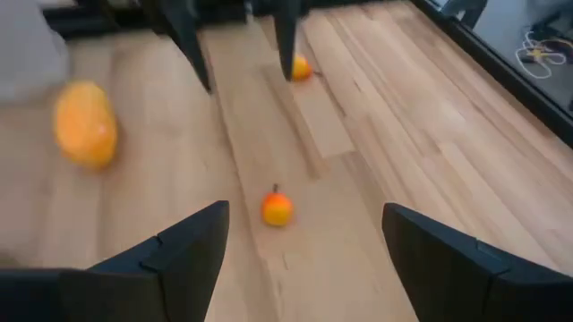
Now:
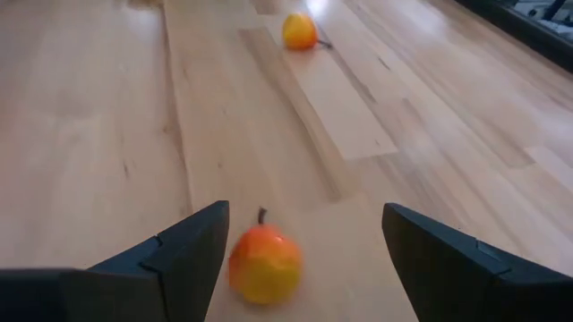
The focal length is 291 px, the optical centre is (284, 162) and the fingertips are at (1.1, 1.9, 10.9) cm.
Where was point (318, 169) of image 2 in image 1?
[306, 162]
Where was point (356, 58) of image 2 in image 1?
[338, 83]
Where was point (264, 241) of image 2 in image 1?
[275, 198]
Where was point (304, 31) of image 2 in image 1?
[304, 67]
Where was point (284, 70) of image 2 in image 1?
[289, 96]
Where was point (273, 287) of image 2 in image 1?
[279, 218]
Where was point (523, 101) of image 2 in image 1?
[450, 109]
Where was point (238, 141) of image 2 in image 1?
[262, 147]
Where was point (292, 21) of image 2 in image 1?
[296, 59]
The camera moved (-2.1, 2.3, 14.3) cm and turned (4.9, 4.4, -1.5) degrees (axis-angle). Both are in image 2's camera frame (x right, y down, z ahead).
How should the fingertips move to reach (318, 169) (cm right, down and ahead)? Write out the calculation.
In image 1: (306, 162)
Lens distortion: small
Corrected for the turn = (306, 162) rotated by (-4.9, -4.4, 1.5) degrees = (283, 187)
Disparity in x = 283 - 318 = -35 px
Pixels from centre = 283 - 284 = -1 px
Depth = (focal length * move right - pixels from centre * move ahead) / disparity = (291 * (-2.1) - (-1) * 14.3) / (-35) = (-611.1 - (-14.3)) / (-35) = -596.8 / (-35) = 17.1 cm
Right of the camera = (x - centre x) * depth / focal length = (318 - 284) * 17.1 / 291 = 2.0 cm
Down from the camera = (y - centre y) * depth / focal length = (169 - 162) * 17.1 / 291 = 0.4 cm
Offset = (right, down, depth) - fingertips = (2.0, 0.4, 17.1) - (1.1, 1.9, 10.9) = (0.9, -1.5, 6.2) cm
Between the fingers? no
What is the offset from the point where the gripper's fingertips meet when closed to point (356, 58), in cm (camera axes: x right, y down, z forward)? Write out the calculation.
In image 1: (338, 83)
Lens distortion: small
Corrected for the turn = (338, 83) rotated by (-4.9, -4.4, 1.5) degrees = (316, 111)
Disparity in y = 111 - 58 = 53 px
Pixels from centre = 111 - 162 = -51 px
Depth = (focal length * move down - pixels from centre * move ahead) / disparity = (291 * 2.3 - (-51) * 14.3) / 53 = (669.3 - (-729.3)) / 53 = 1398.6 / 53 = 26.4 cm
Right of the camera = (x - centre x) * depth / focal length = (356 - 284) * 26.4 / 291 = 6.5 cm
Down from the camera = (y - centre y) * depth / focal length = (58 - 162) * 26.4 / 291 = -9.4 cm
Offset = (right, down, depth) - fingertips = (6.5, -9.4, 26.4) - (1.1, 1.9, 10.9) = (5.4, -11.3, 15.5) cm
Between the fingers? no
